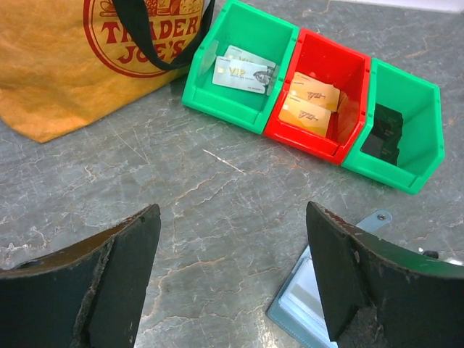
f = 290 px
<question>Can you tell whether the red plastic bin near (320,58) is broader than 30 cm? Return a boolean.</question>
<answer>False</answer>
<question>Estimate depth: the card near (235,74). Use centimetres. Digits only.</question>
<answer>45.9</answer>
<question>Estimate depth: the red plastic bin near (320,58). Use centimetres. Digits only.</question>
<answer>46.0</answer>
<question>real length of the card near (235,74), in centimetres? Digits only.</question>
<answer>8.8</answer>
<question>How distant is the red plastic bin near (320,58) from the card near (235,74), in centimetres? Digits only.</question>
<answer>13.9</answer>
